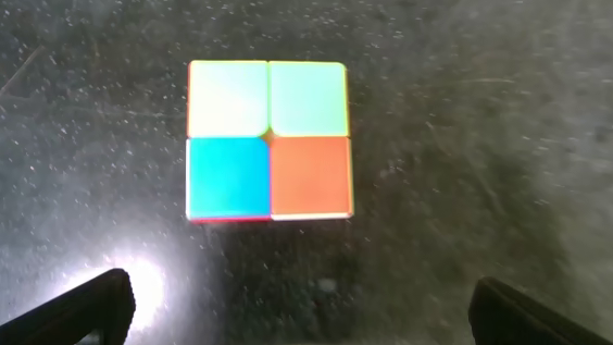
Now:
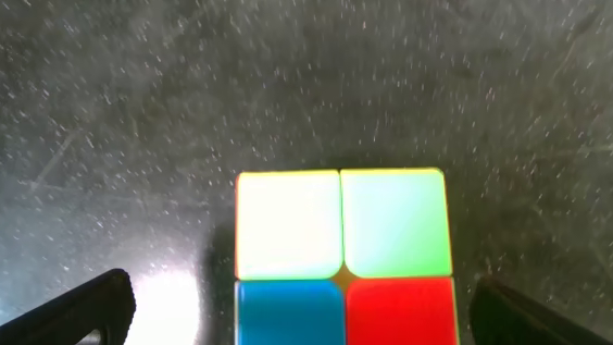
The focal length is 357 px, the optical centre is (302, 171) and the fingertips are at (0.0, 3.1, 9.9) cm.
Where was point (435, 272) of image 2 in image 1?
[335, 133]
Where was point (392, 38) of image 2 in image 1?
out of view
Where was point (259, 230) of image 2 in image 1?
[205, 100]
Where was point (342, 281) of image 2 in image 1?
[268, 139]
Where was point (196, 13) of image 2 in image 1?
out of view
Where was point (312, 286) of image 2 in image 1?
[245, 141]
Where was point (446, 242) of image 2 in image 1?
[344, 113]
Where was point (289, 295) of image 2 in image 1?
[228, 147]
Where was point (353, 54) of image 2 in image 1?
out of view
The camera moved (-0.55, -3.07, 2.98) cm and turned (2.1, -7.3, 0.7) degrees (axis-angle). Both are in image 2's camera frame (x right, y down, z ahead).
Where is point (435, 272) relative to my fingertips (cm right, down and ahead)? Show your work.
Same point in image 1: (335, 133)
Lens distortion: small
Without the rotation = (335, 133) rotated by (-2.1, 7.3, -0.7) degrees = (381, 145)
Disparity in y = 145 - 272 = -127 px
Pixels from centre = 145 - 171 = -26 px
Depth = (focal length * move down - pixels from centre * move ahead) / disparity = (357 * (-3.07) - (-26) * 2.98) / (-127) = (-1095.99 - (-77.48)) / (-127) = -1018.51 / (-127) = 8.0 cm
Right of the camera = (x - centre x) * depth / focal length = (435 - 302) * 8.0 / 357 = 3.0 cm
Down from the camera = (y - centre y) * depth / focal length = (272 - 171) * 8.0 / 357 = 2.3 cm
Offset = (right, down, depth) - fingertips = (3.0, 2.3, 8.0) - (0.0, 3.1, 9.9) = (3.0, -0.8, -1.9) cm
Is that point where the fingertips would close? maybe
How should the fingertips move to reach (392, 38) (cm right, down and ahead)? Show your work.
Same point in image 1: out of view, so can't triangulate
Depth ≈ 14.3 cm
Right of the camera = (x - centre x) * depth / focal length = (392 - 302) * 14.3 / 357 = 3.6 cm
Down from the camera = (y - centre y) * depth / focal length = (38 - 171) * 14.3 / 357 = -5.3 cm
Offset = (right, down, depth) - fingertips = (3.6, -5.3, 14.3) - (0.0, 3.1, 9.9) = (3.6, -8.4, 4.4) cm
Is that point where the fingertips would close? no
